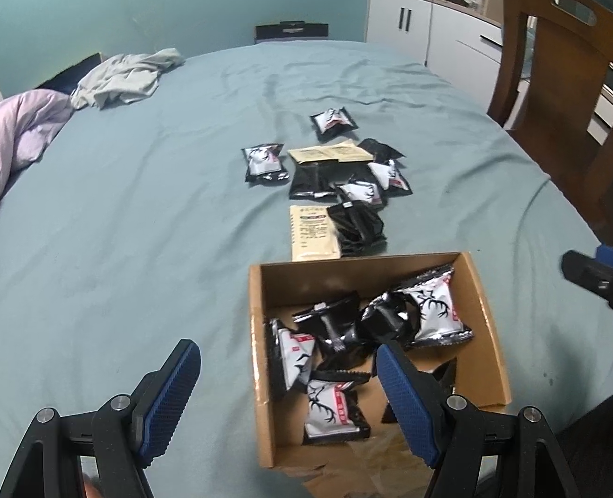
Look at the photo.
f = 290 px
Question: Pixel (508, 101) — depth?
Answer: 21.2 inches

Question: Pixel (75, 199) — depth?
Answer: 12.8 inches

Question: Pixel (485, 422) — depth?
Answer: 2.4 inches

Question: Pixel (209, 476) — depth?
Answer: 6.4 inches

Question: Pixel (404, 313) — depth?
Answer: 8.6 inches

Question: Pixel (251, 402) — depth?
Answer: 8.0 inches

